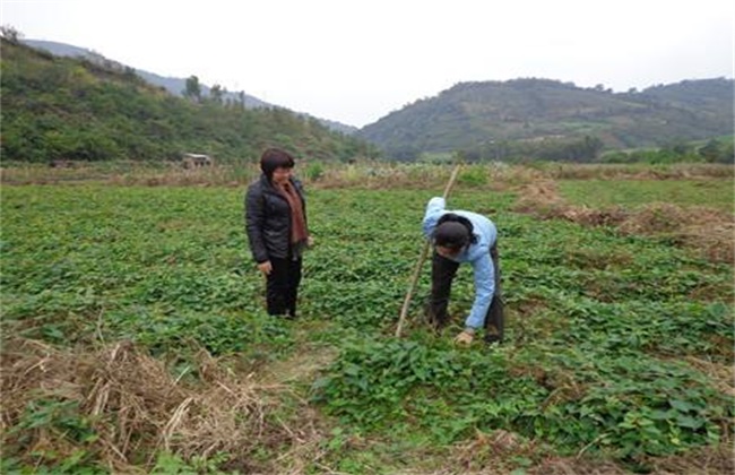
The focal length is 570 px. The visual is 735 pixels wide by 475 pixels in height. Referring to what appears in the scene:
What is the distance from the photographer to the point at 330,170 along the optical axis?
28.4 meters

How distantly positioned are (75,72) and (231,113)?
19934mm

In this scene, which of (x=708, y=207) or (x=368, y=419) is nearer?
(x=368, y=419)

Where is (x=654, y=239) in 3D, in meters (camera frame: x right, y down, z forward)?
(4.97, 0.03, 9.84)

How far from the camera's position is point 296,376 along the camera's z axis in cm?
444

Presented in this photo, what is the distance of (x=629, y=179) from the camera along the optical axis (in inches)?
1200

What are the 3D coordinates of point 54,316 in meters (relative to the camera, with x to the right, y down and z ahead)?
(-2.81, 0.71, 5.11)

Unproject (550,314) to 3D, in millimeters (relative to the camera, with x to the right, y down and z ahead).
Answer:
(1806, 766, 5617)

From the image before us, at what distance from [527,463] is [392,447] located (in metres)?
0.79

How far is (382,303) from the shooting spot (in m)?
5.93

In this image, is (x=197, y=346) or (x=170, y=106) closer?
(x=197, y=346)

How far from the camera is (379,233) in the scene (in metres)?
10.6

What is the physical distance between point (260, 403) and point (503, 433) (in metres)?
1.55

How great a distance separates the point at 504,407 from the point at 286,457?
141cm

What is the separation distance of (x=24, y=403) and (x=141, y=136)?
5689 cm

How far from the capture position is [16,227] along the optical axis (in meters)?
11.3

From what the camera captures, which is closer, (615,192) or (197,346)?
(197,346)

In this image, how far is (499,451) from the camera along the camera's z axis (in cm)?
331

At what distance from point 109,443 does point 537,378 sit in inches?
108

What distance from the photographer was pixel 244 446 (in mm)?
3395

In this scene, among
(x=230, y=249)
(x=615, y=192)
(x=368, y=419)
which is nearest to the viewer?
(x=368, y=419)

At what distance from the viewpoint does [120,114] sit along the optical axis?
2293 inches

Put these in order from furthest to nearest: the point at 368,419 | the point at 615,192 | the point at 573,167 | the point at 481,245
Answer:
the point at 573,167 → the point at 615,192 → the point at 481,245 → the point at 368,419
